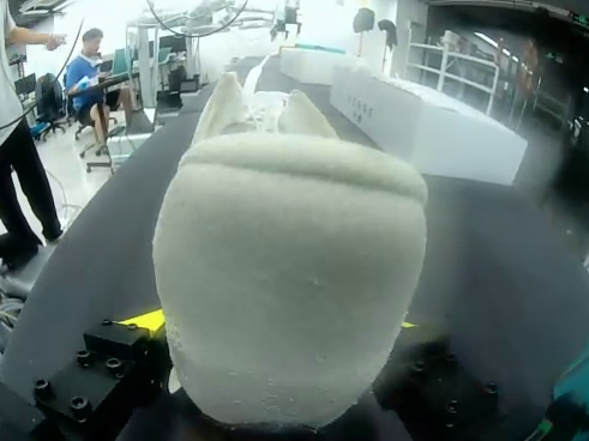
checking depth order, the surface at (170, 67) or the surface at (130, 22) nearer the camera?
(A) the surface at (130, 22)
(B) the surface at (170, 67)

A

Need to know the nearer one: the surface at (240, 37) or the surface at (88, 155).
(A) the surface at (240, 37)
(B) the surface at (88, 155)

B

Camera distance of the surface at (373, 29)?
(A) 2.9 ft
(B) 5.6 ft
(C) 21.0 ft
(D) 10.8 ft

D

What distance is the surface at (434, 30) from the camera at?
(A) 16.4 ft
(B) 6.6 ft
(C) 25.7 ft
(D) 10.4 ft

D

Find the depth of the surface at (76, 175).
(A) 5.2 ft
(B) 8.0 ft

A

